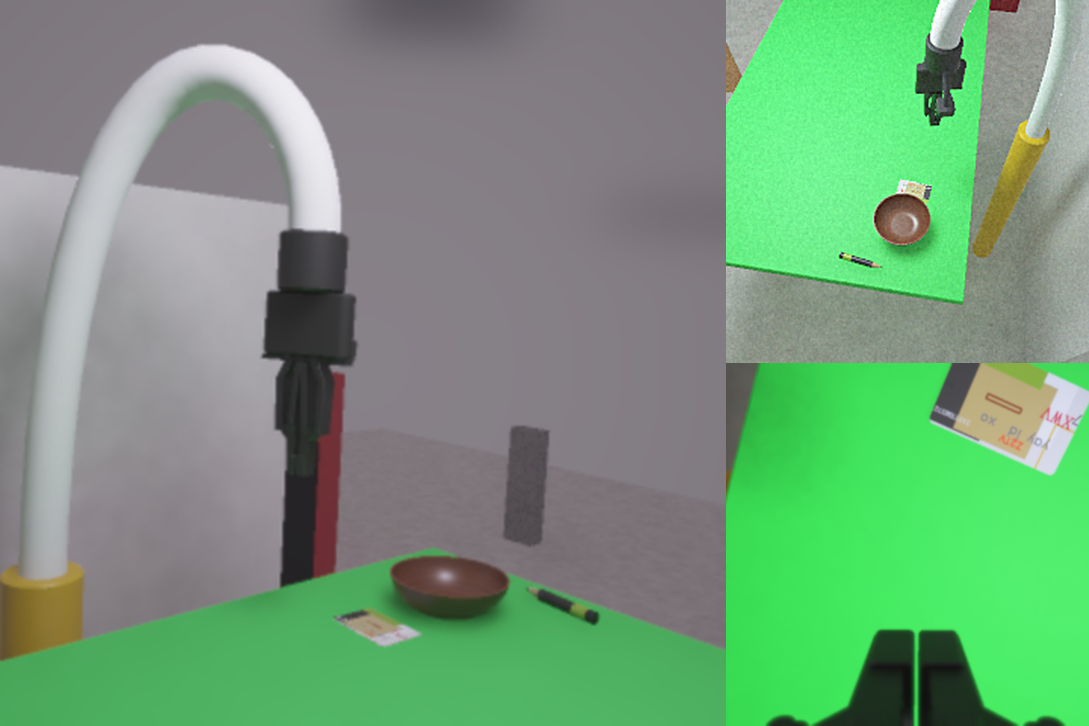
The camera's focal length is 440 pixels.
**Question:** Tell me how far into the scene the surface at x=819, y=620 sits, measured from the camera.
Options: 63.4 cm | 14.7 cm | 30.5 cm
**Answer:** 30.5 cm

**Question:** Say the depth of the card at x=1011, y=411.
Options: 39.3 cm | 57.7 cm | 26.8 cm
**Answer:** 26.8 cm

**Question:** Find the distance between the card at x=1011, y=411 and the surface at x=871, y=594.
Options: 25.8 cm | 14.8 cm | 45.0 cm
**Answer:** 14.8 cm

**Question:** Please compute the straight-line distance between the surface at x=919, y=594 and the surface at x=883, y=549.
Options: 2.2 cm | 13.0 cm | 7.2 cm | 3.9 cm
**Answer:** 3.9 cm

